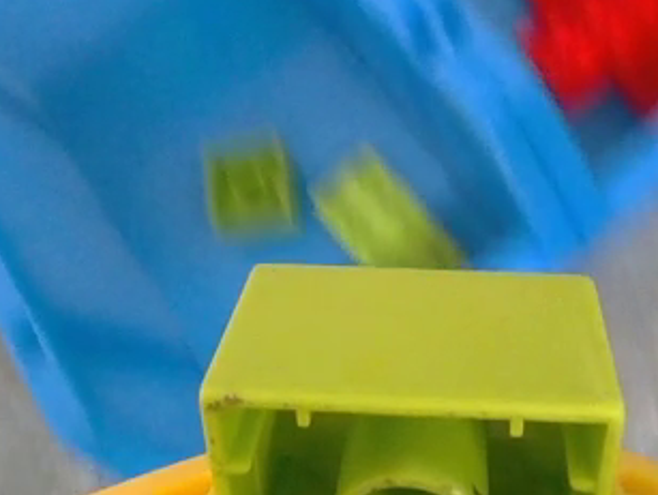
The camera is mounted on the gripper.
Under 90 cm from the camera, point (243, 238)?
Yes
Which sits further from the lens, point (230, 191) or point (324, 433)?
point (230, 191)
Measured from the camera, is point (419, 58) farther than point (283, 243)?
No
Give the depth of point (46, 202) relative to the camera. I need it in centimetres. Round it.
32
